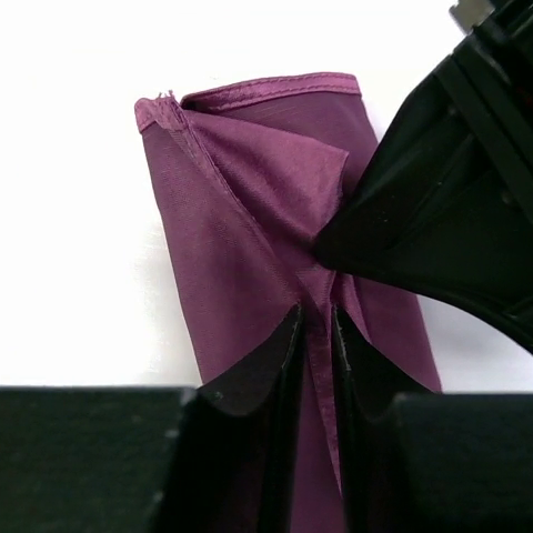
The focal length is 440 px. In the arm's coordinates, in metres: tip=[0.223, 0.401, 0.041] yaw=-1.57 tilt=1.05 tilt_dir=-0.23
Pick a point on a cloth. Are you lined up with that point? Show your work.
Cloth: pixel (255, 161)
Going straight down, the gripper lands at: (308, 318)
Offset right in the image ≈ -0.020 m
Offset up in the image ≈ 0.056 m
Image right, in the arm's axes = (cos(yaw), sin(yaw)) = (cos(-1.57), sin(-1.57)) = (0.001, -1.000)
Image up, in the arm's axes = (-sin(yaw), cos(yaw)) = (1.000, 0.001)
Move = offset right * image right + offset up * image up = -0.020 * (0.001, -1.000) + 0.056 * (1.000, 0.001) = (0.056, 0.020) m
New position = tip + move = (0.223, 0.401) + (0.056, 0.020) = (0.279, 0.421) m
Length of the move = sqrt(0.056^2 + 0.020^2) = 0.059 m
Lined up (within 0.02 m)? 0.059 >= 0.02, so no
